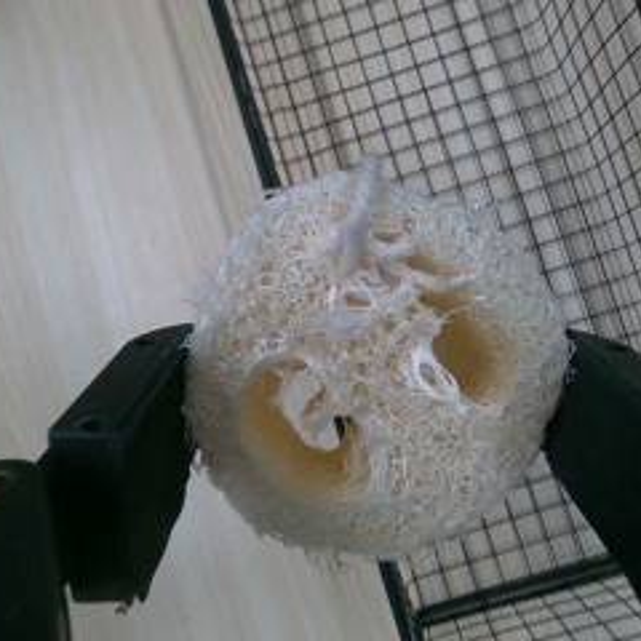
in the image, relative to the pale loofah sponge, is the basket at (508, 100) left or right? right
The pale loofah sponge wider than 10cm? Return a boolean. false
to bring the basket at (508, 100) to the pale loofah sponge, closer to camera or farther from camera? closer
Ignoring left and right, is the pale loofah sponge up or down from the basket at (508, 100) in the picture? down
